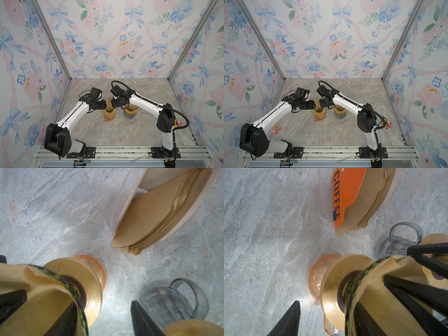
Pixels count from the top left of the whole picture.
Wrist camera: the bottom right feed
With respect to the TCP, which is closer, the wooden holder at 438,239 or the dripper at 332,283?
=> The dripper.
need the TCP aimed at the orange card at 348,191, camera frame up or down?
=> Up.
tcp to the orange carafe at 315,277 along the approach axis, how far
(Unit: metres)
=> 0.106 meters.
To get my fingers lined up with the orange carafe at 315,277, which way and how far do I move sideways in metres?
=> 0.024 meters to the left.
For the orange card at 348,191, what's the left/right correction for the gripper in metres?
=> 0.037 meters to the right.
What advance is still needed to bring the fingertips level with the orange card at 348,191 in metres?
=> 0.133 meters.
